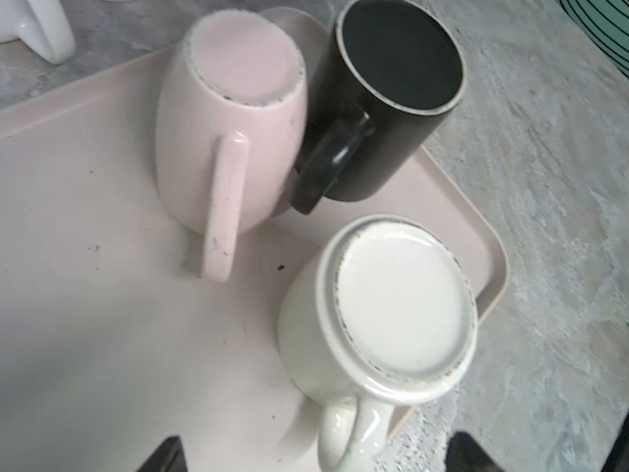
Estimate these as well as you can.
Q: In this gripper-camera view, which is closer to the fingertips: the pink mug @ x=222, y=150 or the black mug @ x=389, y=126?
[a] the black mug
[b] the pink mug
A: [b] the pink mug
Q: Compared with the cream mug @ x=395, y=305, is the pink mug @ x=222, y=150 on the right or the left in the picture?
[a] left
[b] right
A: [a] left
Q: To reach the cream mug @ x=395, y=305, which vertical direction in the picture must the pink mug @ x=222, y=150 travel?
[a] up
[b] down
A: [b] down
